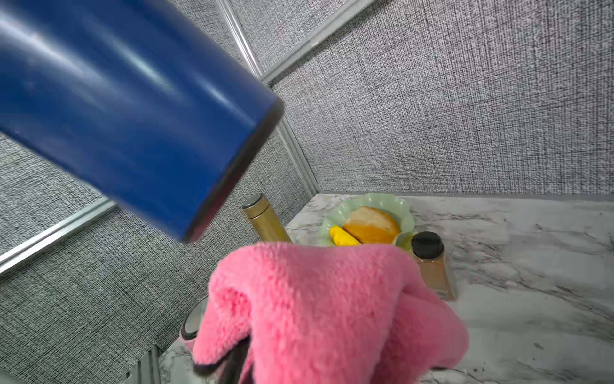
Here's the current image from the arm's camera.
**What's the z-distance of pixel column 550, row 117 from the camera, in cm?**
Roughly 37 centimetres.

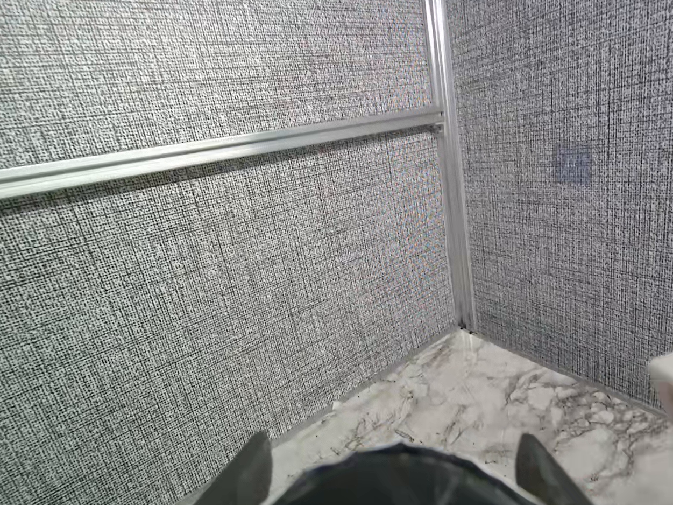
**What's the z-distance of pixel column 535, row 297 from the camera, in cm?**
Roughly 69 centimetres.

